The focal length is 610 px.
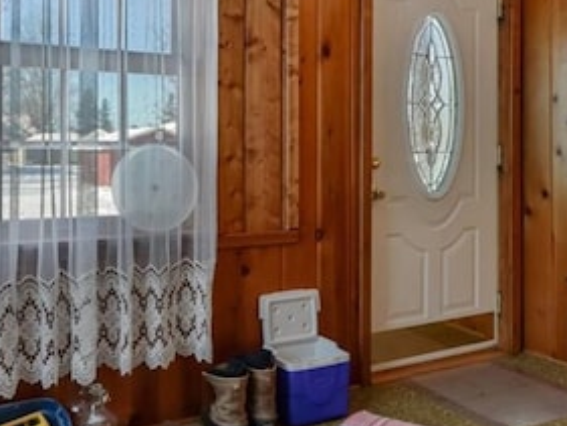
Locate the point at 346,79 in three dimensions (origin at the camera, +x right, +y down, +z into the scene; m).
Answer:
(0.27, -0.58, 2.68)

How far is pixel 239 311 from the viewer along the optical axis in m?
2.51

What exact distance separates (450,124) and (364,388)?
4.48 feet

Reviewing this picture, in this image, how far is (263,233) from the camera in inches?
99.1

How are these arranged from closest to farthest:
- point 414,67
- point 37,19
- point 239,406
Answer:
1. point 37,19
2. point 239,406
3. point 414,67

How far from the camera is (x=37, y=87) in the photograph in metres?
1.85

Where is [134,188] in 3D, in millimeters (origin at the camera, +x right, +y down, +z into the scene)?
(-516, -85, 2073)

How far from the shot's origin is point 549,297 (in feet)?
10.8

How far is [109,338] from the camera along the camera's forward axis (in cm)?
208

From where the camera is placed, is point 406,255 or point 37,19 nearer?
point 37,19

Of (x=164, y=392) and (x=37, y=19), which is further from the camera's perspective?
(x=164, y=392)

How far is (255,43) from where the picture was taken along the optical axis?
2.43 meters

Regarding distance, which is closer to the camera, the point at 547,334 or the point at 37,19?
the point at 37,19

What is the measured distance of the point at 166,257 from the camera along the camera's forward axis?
2.14 m

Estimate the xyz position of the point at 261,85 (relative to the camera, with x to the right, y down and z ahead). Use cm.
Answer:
(-10, -52, 247)

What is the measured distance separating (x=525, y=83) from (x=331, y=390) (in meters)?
1.92

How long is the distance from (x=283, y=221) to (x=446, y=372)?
1176mm

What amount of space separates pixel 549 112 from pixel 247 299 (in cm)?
184

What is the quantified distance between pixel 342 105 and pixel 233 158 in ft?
1.90

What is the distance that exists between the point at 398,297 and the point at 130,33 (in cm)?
181

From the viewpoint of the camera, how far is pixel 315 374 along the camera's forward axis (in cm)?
242

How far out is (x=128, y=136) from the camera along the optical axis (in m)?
2.04

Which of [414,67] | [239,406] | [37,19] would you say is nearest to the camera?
[37,19]
